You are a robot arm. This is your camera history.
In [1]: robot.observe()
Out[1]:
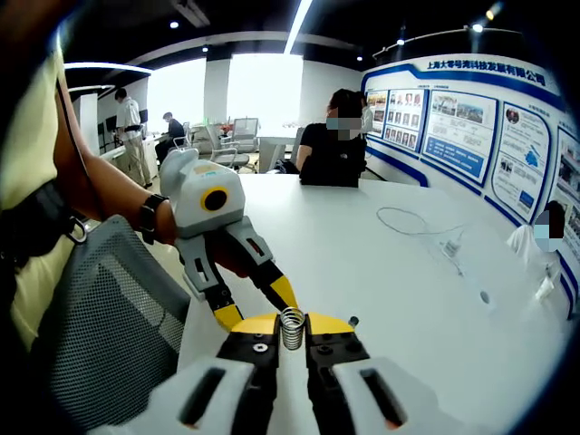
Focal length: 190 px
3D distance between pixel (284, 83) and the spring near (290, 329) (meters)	4.76
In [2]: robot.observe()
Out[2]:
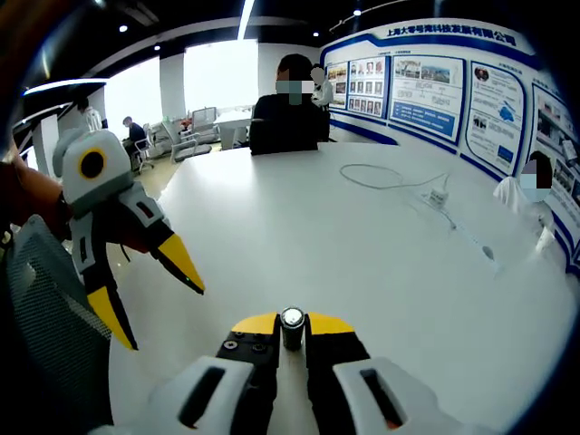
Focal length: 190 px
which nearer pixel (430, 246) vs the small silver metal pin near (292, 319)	small silver metal pin near (292, 319)
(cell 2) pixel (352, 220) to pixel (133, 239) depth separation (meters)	0.16
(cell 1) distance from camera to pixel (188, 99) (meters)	3.32
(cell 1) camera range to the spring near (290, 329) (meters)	0.11
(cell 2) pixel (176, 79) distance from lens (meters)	2.72
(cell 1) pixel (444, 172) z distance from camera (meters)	1.85
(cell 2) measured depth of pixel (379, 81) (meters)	2.08
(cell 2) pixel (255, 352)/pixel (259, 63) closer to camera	pixel (255, 352)
